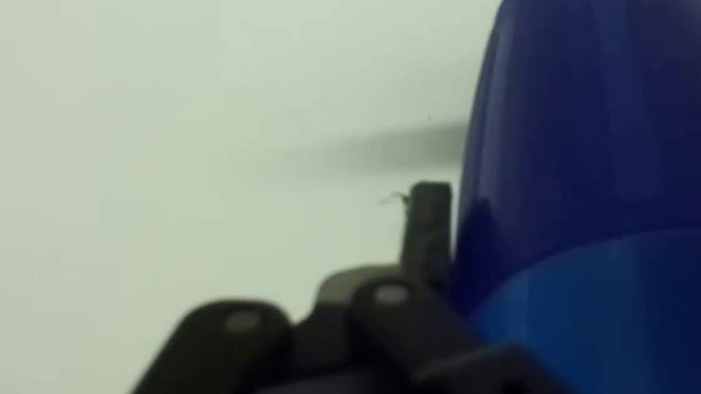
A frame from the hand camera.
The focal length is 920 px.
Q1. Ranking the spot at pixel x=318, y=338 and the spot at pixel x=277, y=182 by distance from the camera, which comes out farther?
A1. spot at pixel x=277, y=182

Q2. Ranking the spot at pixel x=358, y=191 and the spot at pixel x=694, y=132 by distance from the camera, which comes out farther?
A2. spot at pixel x=358, y=191

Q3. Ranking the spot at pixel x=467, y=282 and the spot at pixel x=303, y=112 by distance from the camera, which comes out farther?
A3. spot at pixel x=303, y=112

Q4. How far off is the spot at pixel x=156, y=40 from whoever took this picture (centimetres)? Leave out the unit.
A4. 33.8

